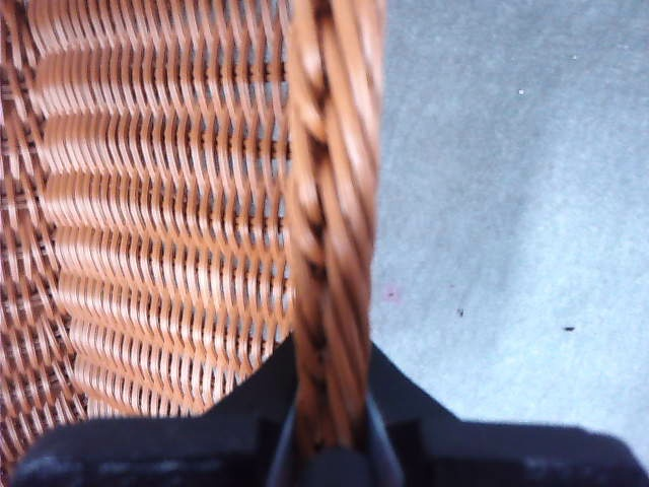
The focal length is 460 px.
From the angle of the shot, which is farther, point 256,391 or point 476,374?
point 476,374

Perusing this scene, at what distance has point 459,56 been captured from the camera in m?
0.216

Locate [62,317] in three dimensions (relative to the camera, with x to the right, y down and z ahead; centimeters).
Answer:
(-13.1, 3.6, 22.2)

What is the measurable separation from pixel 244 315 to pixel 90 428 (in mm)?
119

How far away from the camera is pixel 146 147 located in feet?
0.588

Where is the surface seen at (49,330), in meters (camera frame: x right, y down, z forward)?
(-0.135, 0.042, 0.220)

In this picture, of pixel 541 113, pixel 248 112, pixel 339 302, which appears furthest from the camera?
pixel 541 113

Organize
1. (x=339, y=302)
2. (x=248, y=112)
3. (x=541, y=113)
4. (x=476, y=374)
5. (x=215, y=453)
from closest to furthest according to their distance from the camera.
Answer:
(x=215, y=453), (x=339, y=302), (x=248, y=112), (x=541, y=113), (x=476, y=374)

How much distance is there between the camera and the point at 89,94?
18.8cm

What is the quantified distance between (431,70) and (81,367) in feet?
0.718

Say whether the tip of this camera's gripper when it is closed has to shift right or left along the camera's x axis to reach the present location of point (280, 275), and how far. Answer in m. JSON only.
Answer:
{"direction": "left", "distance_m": 0.020}

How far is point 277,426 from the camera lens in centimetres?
6.9

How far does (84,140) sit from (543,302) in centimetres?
23.0

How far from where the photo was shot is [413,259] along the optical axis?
0.798 ft

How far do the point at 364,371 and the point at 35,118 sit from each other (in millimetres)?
199

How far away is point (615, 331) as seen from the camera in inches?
9.29

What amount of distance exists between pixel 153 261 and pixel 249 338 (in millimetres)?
52

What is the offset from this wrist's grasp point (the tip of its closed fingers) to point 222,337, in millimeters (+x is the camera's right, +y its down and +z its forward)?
(-44, 8, 57)

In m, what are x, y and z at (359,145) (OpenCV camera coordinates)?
(0.004, -0.015, 0.073)

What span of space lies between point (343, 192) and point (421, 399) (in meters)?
0.043

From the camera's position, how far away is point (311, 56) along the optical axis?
7.2 centimetres

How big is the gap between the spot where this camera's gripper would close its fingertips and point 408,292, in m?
0.131

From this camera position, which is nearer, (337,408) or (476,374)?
(337,408)

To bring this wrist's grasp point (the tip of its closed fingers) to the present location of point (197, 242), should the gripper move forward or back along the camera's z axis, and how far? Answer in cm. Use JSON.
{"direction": "forward", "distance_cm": 5.6}

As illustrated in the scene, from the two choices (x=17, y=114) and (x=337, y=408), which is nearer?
(x=337, y=408)

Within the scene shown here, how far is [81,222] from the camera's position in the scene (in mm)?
202

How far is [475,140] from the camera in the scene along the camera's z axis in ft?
0.736
